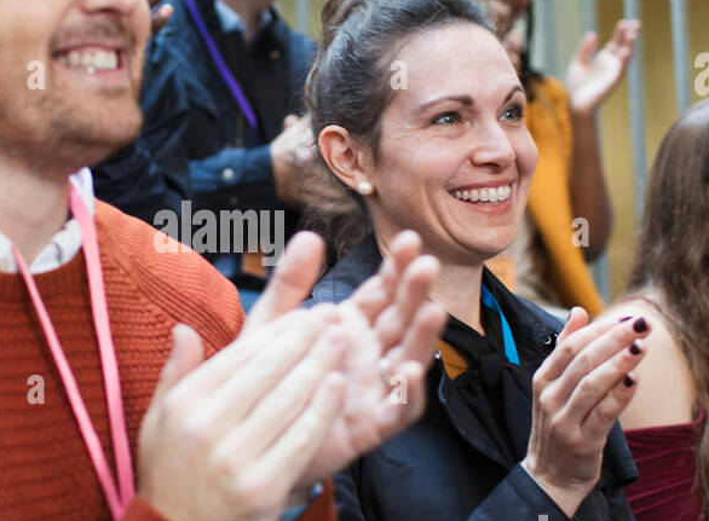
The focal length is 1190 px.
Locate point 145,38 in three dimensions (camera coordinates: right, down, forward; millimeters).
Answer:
(-188, -201, 1065)

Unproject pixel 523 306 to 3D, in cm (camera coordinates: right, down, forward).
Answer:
(25, 7, 179)

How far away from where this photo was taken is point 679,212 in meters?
2.34

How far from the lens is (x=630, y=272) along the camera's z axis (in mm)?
2443

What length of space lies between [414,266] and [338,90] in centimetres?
88

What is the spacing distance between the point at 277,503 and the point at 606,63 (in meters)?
2.65

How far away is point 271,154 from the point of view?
2.38 metres

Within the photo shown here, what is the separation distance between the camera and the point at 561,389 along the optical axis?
1.33 m

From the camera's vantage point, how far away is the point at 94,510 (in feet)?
3.29

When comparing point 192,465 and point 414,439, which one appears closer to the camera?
point 192,465

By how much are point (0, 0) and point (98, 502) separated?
1.43ft

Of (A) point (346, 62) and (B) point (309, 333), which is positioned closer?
(B) point (309, 333)

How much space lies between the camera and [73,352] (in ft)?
3.44

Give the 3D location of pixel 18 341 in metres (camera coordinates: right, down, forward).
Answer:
(-0.29, 0.07, 1.00)

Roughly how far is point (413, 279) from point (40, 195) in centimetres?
34

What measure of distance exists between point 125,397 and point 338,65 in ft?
2.80

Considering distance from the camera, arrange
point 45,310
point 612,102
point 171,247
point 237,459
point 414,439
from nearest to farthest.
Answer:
point 237,459
point 45,310
point 171,247
point 414,439
point 612,102

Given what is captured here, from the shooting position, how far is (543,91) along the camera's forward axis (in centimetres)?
321

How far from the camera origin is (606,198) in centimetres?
353

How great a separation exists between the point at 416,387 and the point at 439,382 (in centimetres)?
59

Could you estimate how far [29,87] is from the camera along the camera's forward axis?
38.4 inches

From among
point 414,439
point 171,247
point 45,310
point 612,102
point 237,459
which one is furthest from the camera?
point 612,102

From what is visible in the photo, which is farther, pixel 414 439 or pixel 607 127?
pixel 607 127
